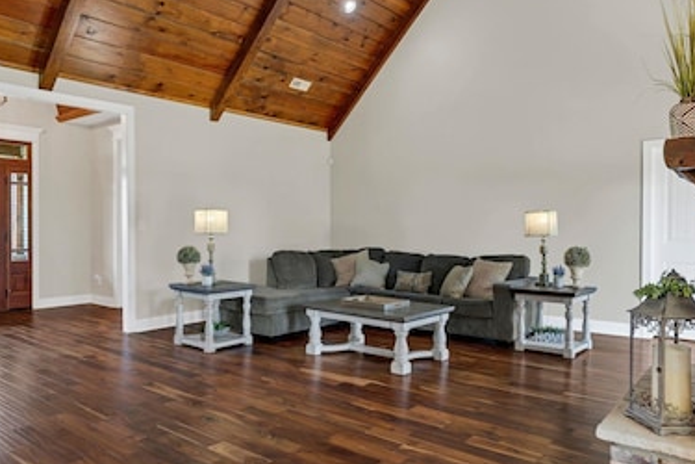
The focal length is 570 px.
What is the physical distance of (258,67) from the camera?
6.65 m

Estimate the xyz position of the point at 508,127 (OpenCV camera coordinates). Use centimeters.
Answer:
(188, -121, 670)

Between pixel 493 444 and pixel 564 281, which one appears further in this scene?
pixel 564 281

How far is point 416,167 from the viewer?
7.49 metres

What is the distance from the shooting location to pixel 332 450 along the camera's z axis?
9.53 feet

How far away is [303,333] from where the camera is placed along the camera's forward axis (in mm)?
6126

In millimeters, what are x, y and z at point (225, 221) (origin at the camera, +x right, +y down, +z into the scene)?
(-1228, -98, 5651)

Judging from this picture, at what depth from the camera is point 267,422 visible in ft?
10.9

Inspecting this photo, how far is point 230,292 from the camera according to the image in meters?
5.44

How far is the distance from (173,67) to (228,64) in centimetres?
66

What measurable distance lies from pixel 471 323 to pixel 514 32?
11.2 ft

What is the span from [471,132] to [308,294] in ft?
9.31

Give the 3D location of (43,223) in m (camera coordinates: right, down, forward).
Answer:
(-4.31, -0.11, 7.93)

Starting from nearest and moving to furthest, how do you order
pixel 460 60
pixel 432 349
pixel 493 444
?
pixel 493 444 → pixel 432 349 → pixel 460 60

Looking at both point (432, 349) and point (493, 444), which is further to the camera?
point (432, 349)

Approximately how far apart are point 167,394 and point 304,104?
4.84m

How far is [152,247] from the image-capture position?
6.32m

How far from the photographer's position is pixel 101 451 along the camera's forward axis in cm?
285

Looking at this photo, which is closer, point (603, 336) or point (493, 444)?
point (493, 444)

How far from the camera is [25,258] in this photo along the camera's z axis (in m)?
7.81

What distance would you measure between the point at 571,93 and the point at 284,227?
3.91 meters

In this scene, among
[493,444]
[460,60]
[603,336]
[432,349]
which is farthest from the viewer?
[460,60]

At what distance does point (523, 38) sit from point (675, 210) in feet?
8.23
